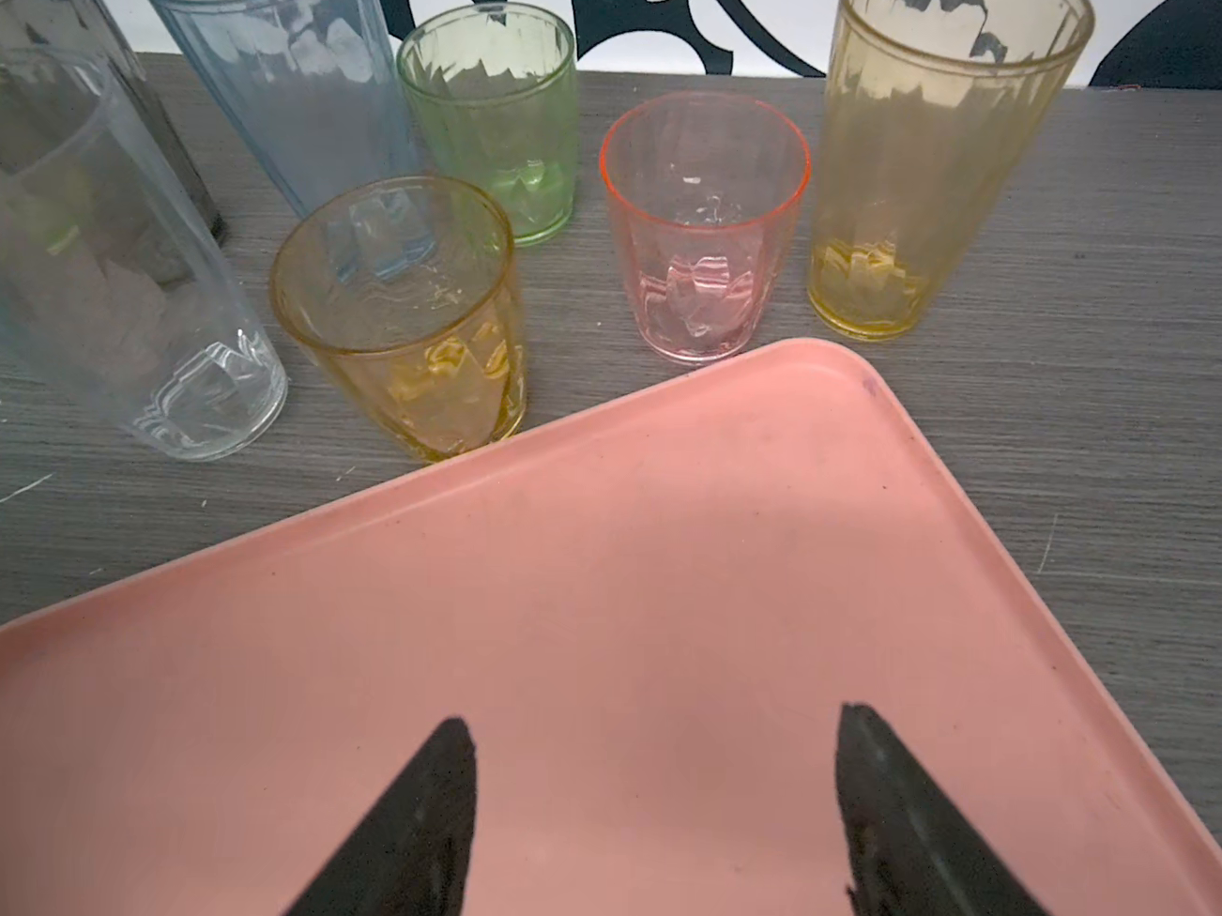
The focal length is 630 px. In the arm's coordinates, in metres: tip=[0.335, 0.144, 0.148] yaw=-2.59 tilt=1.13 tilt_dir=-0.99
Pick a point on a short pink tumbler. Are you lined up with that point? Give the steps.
Short pink tumbler: at (706, 155)
Where the gripper would land, going straight down: (681, 821)
Offset right in the image ≈ 0.021 m
Offset up in the image ≈ 0.237 m
Image right, in the arm's axes = (cos(yaw), sin(yaw)) = (cos(-2.59), sin(-2.59)) = (-0.852, -0.524)
Image up, in the arm's axes = (-sin(yaw), cos(yaw)) = (0.524, -0.852)
Move = offset right × image right + offset up × image up = 0.021 × (-0.852, -0.524) + 0.237 × (0.524, -0.852) = (0.106, -0.213) m
Goal = tip + move = (0.335, 0.144) + (0.106, -0.213) = (0.441, -0.069) m
Distance to move = √(0.106² + (-0.213)²) = 0.238 m
Lined up (within 0.02 m)? 0.238 ≥ 0.02, so no
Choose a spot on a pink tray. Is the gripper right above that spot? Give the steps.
Pink tray: at (718, 558)
Where the gripper would land, going straight down: (681, 821)
Offset right in the image ≈ 0.018 m
Offset up in the image ≈ 0.082 m
Image right, in the arm's axes = (cos(yaw), sin(yaw)) = (cos(-2.59), sin(-2.59)) = (-0.852, -0.524)
Image up, in the arm's axes = (-sin(yaw), cos(yaw)) = (0.524, -0.852)
Move = offset right × image right + offset up × image up = 0.018 × (-0.852, -0.524) + 0.082 × (0.524, -0.852) = (0.028, -0.079) m
Goal = tip + move = (0.335, 0.144) + (0.028, -0.079) = (0.363, 0.065) m
Distance to move = √(0.028² + (-0.079)²) = 0.084 m
Lined up (within 0.02 m)? 0.084 ≥ 0.02, so no
